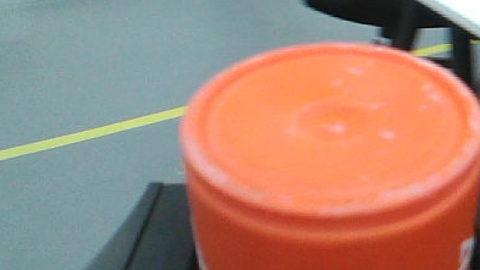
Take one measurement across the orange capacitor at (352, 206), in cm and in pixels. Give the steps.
Real span ≈ 5.1 cm
Edge pixels: (189, 206), (478, 206)
Apparent span = 478 - 189 = 289 px
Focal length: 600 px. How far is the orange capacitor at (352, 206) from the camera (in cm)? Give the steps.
Distance from the camera = focal length × real span / apparent span = 600 × 5.1 / 289 = 10.6 cm
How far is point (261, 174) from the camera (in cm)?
9.7
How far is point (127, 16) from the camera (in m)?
3.17
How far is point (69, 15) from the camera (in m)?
3.20
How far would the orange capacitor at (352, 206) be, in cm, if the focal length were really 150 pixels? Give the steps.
Distance from the camera = focal length × real span / apparent span = 150 × 5.1 / 289 = 2.6 cm
